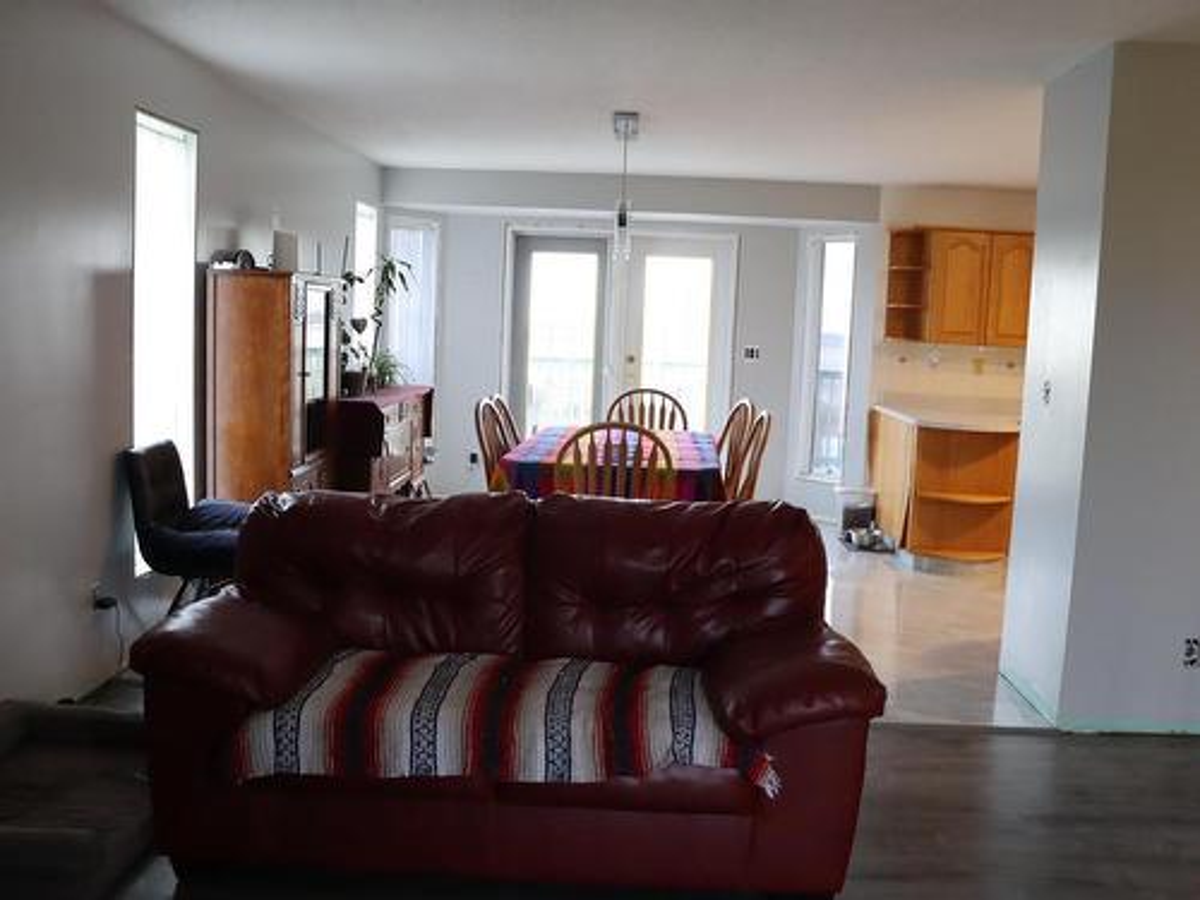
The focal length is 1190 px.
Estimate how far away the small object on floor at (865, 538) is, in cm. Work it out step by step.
Endpoints: (841, 539), (893, 539)
Real size ≈ 33.0 cm
Size in the image = 893 - 841 = 52 px
Distance = focal length · real size / size in the image = 1190 · 33.0 / 52 = 755.2 cm
